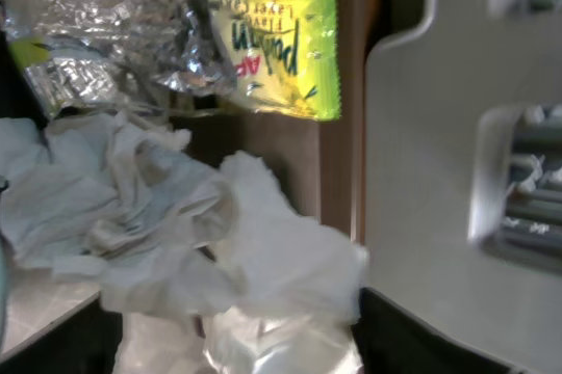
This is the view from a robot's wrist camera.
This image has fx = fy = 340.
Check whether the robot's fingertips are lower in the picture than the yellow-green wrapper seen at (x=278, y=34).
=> Yes.
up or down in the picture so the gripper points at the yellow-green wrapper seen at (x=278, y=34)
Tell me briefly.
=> In the picture, up.
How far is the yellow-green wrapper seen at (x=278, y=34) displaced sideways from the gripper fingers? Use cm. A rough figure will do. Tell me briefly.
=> Just about 2 cm right.
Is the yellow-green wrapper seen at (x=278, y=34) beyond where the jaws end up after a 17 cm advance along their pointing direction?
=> No
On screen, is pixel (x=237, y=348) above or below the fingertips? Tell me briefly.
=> Pixel (x=237, y=348) appears below the fingertips in the image.
